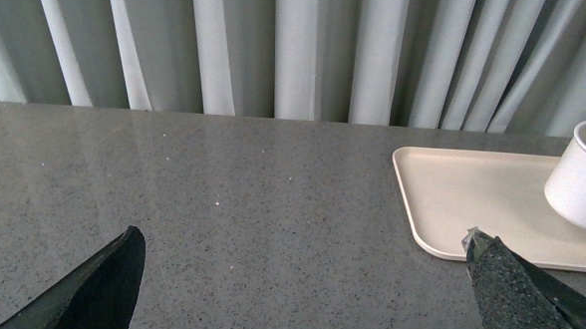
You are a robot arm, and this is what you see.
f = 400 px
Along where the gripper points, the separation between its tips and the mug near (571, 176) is 10 inches.
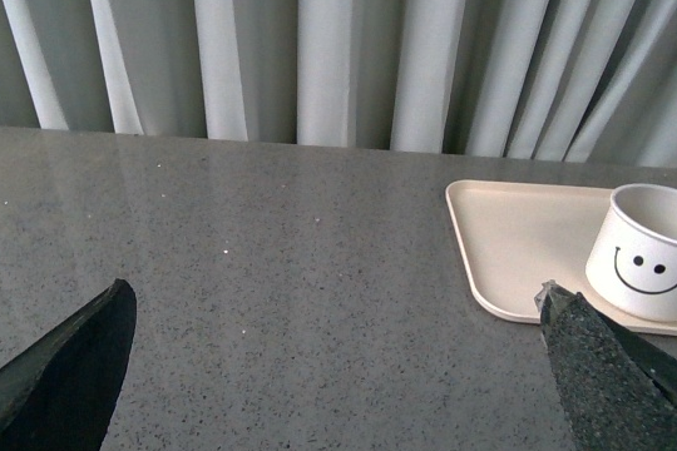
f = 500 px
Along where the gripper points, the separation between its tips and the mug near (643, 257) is 9 inches.
